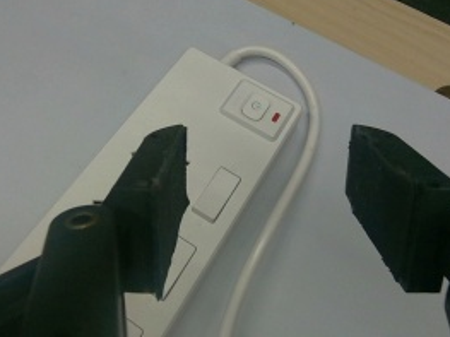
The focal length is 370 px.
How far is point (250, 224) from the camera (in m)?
0.219
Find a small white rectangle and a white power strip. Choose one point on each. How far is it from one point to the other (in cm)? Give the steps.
Small white rectangle: at (211, 204), depth ≈ 19.7 cm
White power strip: at (238, 117), depth ≈ 22.1 cm
Offset in the image plane ≈ 4.9 cm
Depth offset = 22.1 − 19.7 = 2.4 cm
Straight-line distance = √(offset in the image plane² + depth offset²) = √(4.9² + 2.4²) = 5.5 cm
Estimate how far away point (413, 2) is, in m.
1.222
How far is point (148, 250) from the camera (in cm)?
7.2
